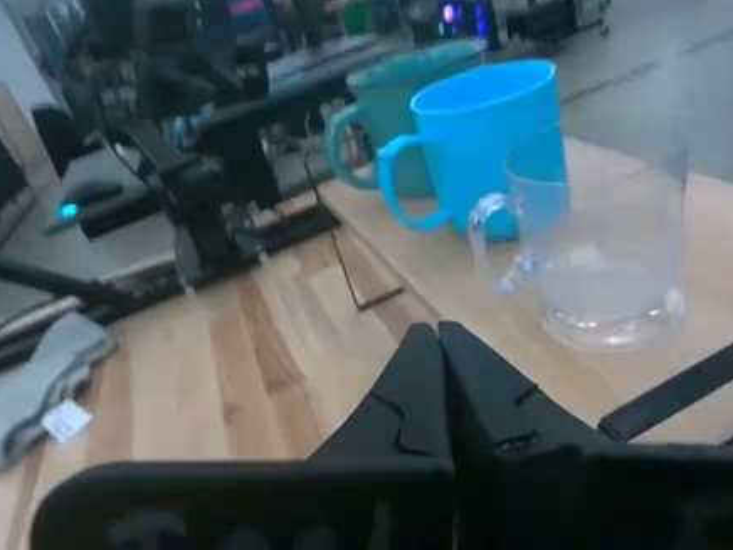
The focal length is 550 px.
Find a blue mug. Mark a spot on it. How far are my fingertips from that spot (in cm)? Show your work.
Where the fingertips would meet: at (426, 343), depth ≈ 10.9 cm
Blue mug: at (481, 110), depth ≈ 29.1 cm
Ahead = object depth - fingertip depth = 29.1 - 10.9 = 18.2 cm
Right of the fingertips ≈ 4.7 cm
Down from the fingertips ≈ -9.3 cm
Straight-line distance = sqrt(ahead^2 + right^2 + down^2) = sqrt(18.2^2 + 4.7^2 + (-9.3)^2) = 21.0 cm
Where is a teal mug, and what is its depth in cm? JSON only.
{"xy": [384, 86], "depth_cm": 39.2}
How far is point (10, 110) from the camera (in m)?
4.689
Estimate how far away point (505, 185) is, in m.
0.314
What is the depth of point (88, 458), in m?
0.506
